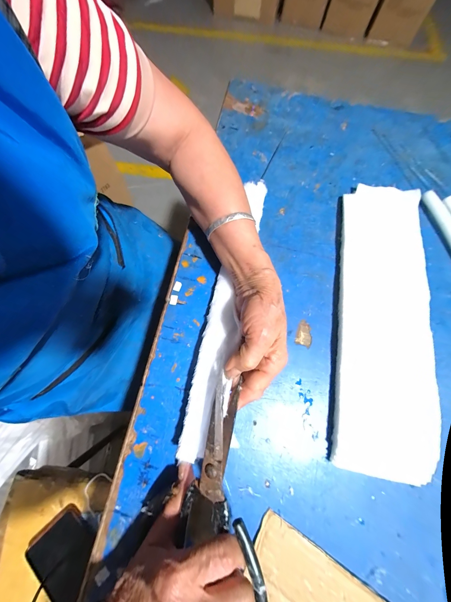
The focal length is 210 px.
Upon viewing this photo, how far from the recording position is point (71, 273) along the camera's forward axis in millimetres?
184

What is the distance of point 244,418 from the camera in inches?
9.47

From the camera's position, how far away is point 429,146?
36.1cm

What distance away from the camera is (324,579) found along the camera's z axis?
203 millimetres

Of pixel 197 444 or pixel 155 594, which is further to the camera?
pixel 197 444

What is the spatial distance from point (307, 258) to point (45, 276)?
11.53 inches

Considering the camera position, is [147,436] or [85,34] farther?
[147,436]

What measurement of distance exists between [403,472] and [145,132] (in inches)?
16.72

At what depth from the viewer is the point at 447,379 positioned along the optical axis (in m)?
0.261

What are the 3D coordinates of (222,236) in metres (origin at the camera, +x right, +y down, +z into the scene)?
(-0.004, -0.072, 0.232)

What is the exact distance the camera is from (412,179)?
34.0cm

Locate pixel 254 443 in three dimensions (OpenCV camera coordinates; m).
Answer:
(0.030, 0.150, 0.235)

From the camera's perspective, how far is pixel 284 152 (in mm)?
353

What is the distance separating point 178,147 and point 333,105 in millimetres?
361

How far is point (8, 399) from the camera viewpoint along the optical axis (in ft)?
0.811

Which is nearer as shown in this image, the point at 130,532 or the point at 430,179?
the point at 130,532

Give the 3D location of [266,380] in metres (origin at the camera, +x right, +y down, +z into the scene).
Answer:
(0.036, 0.071, 0.196)

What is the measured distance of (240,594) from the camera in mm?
152

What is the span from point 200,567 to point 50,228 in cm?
26.8

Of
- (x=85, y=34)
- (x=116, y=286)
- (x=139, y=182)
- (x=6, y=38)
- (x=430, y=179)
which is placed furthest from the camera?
(x=139, y=182)

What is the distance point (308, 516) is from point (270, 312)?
20.5cm

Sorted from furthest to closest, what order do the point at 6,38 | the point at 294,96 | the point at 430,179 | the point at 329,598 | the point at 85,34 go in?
the point at 294,96, the point at 430,179, the point at 329,598, the point at 85,34, the point at 6,38

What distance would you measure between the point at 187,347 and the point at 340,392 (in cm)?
17.8
